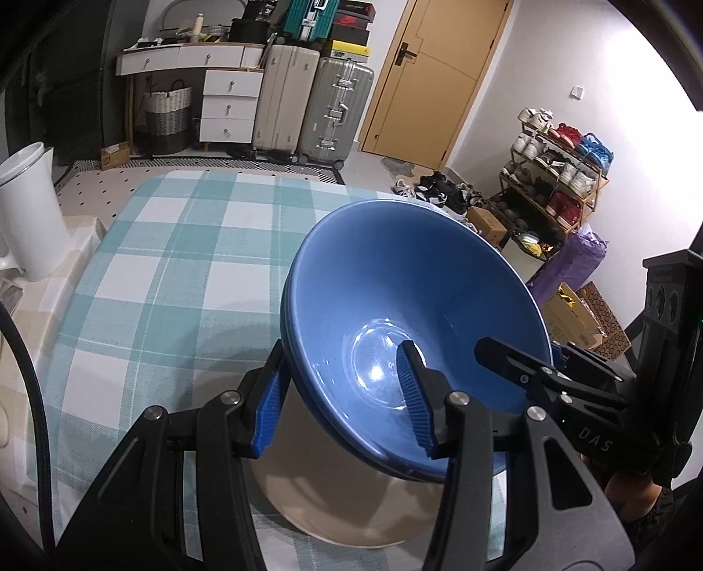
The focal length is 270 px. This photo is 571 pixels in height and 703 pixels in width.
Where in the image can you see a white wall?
(571, 65)

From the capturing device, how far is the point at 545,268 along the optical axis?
146.7 cm

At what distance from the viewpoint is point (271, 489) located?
0.628 ft

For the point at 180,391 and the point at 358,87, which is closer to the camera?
the point at 180,391

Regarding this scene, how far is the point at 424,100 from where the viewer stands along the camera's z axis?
2314mm

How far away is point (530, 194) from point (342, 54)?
1.79 meters

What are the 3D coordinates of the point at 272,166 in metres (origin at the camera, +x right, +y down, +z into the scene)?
(-0.540, -0.812, 1.896)

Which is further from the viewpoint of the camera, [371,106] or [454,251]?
[371,106]

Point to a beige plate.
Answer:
(352, 505)

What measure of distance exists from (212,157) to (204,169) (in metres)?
0.23

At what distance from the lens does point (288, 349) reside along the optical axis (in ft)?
0.36

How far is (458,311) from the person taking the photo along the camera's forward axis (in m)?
0.22

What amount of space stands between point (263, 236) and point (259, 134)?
175.3cm

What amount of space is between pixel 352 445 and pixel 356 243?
136 millimetres

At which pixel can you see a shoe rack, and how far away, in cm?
(559, 175), 131.5 cm

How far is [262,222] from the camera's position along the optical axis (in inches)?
19.15

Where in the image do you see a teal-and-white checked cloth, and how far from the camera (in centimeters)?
(176,272), 34.8 centimeters

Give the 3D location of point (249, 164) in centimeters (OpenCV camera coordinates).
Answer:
(-71.3, -82.7, 184.8)

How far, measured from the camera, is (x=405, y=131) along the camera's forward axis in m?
2.57

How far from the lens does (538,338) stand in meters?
0.17

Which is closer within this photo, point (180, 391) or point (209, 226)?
point (180, 391)
